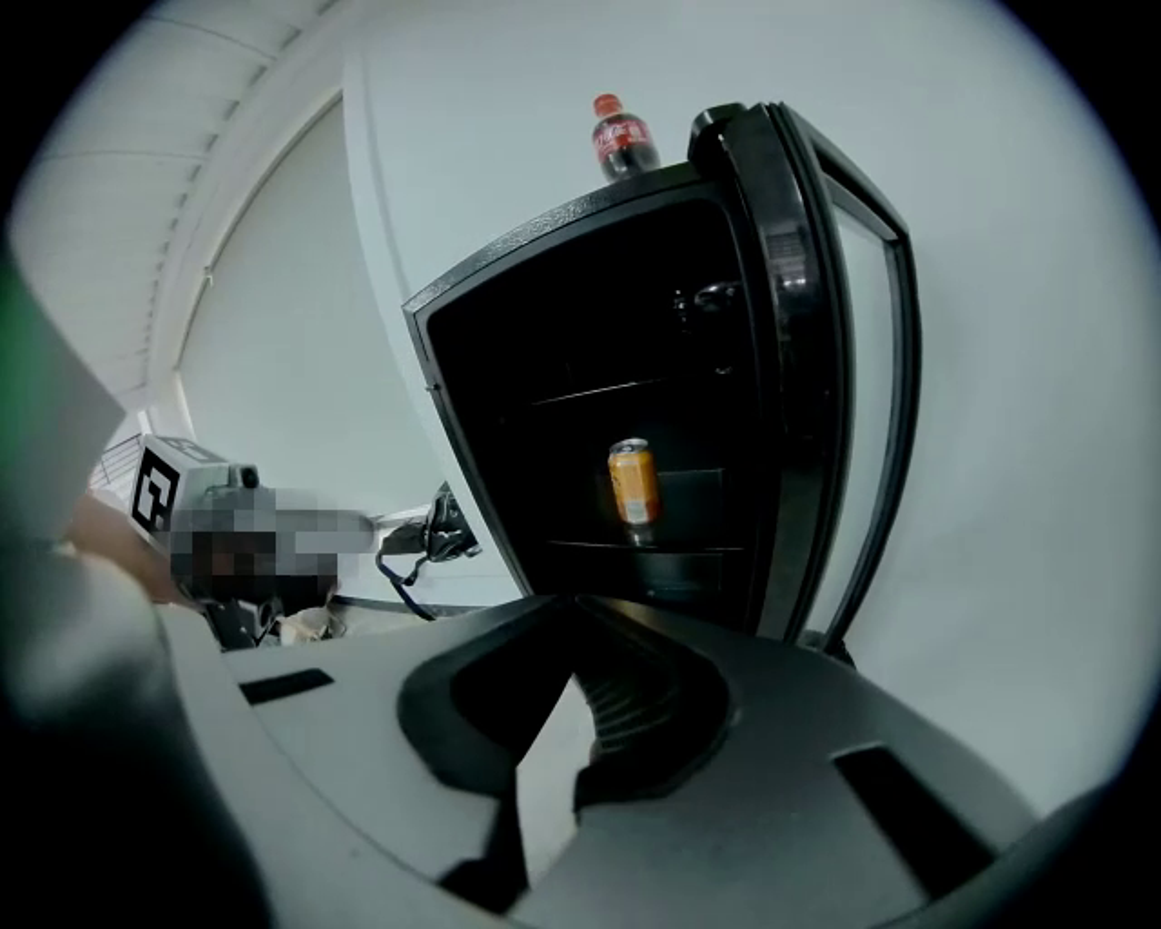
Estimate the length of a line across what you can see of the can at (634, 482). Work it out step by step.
Real size ~ 12.5 cm
Opposite edges: (626, 439), (643, 523)
Size in pixels = sqrt((643 - 626)**2 + (523 - 439)**2) = 86 px
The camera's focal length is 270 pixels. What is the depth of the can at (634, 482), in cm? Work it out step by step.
Distance from the camera = focal length * real size / size in pixels = 270 * 12.5 / 86 = 39.2 cm
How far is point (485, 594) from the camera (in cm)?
103.6
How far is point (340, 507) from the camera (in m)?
1.134
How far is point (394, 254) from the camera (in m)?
0.566
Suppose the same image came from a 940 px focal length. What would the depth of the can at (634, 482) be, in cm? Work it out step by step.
Distance from the camera = focal length * real size / size in pixels = 940 * 12.5 / 86 = 136.6 cm
